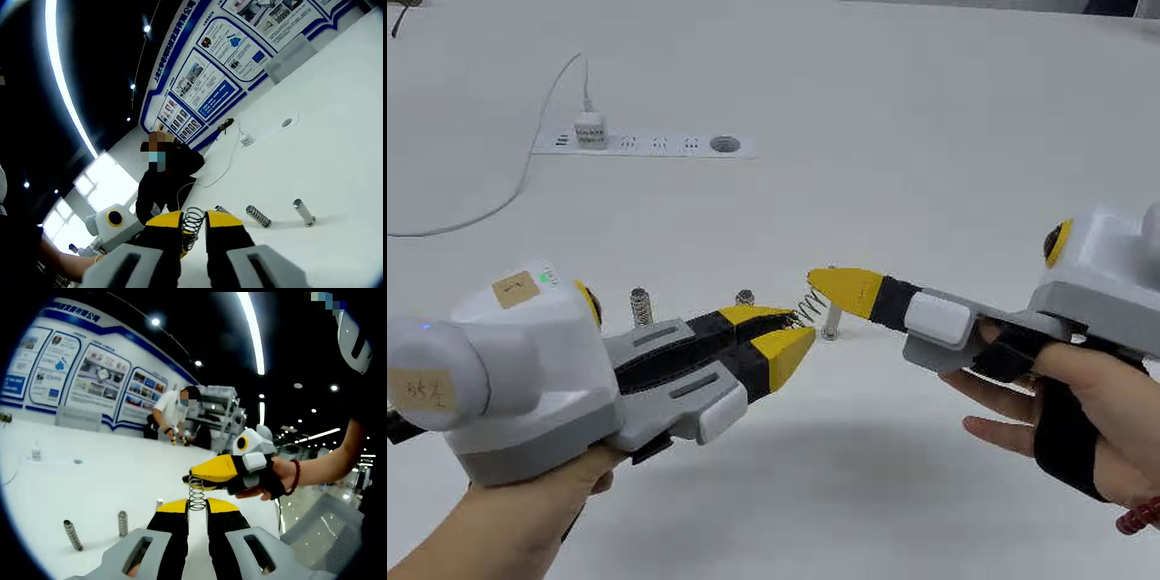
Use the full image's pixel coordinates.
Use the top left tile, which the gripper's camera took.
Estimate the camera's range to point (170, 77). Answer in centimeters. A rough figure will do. approximately 281 centimeters
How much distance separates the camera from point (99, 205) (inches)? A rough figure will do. approximately 145 inches
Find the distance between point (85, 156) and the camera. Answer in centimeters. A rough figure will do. approximately 393 centimeters
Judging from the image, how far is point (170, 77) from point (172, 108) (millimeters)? approximately 814 millimeters
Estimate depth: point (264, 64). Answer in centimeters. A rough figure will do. approximately 166 centimeters
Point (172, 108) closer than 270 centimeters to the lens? nope
